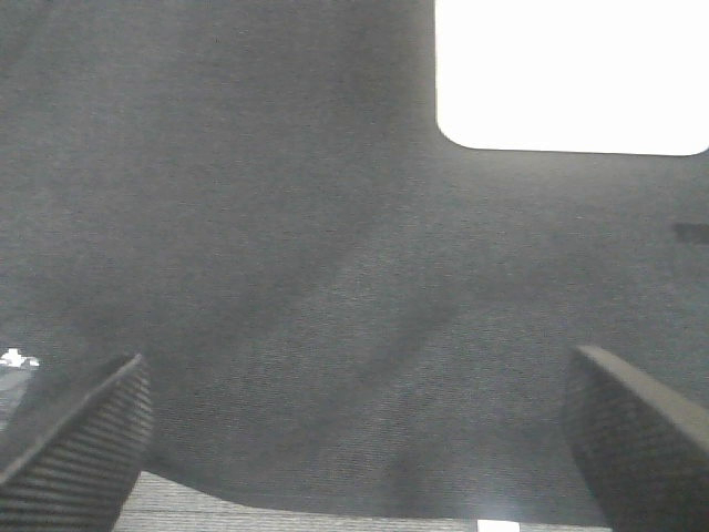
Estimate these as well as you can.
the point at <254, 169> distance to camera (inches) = 17
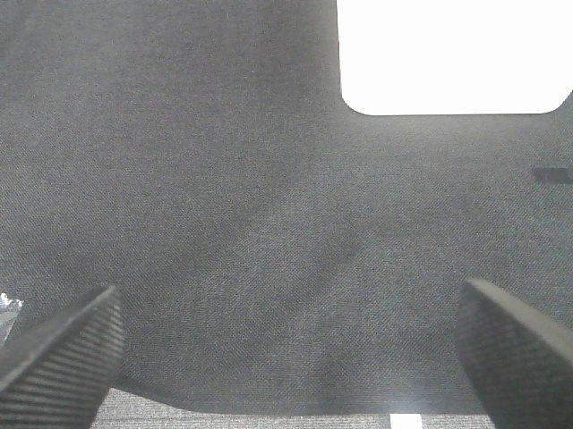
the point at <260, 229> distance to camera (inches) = 15
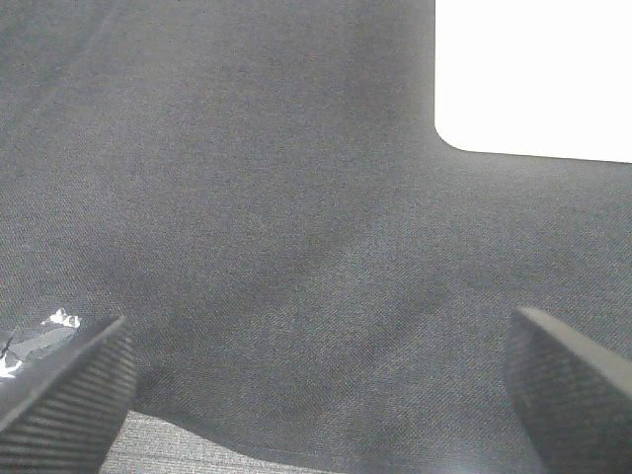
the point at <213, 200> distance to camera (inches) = 16
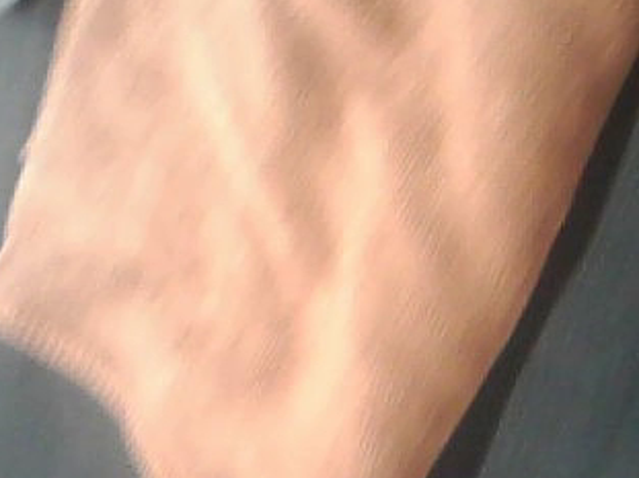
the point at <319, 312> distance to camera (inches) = 8
